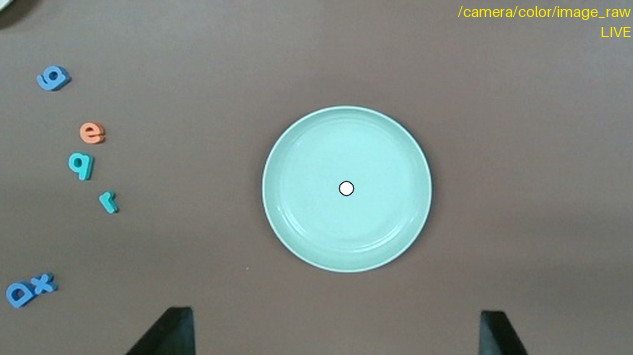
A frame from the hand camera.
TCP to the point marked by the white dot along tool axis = 42.5 centimetres
